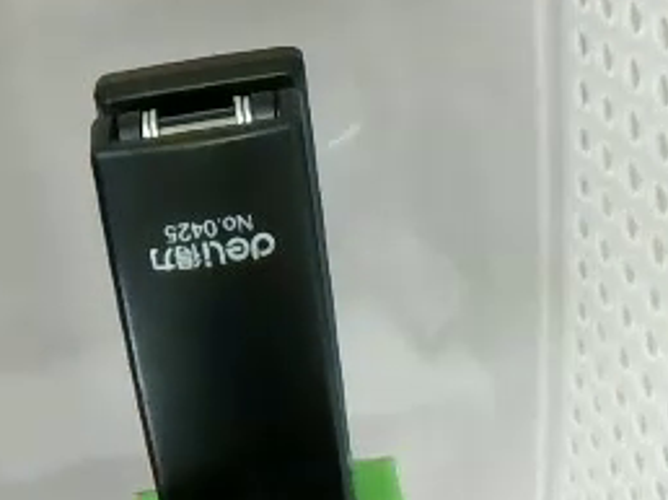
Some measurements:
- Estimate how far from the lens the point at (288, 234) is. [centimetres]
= 11.6
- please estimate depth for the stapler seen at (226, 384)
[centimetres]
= 12.1
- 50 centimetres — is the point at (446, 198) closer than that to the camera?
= yes
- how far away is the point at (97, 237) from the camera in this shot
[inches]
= 8.7
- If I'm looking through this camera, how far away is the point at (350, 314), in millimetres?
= 243
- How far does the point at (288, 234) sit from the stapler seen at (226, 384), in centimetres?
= 2.2
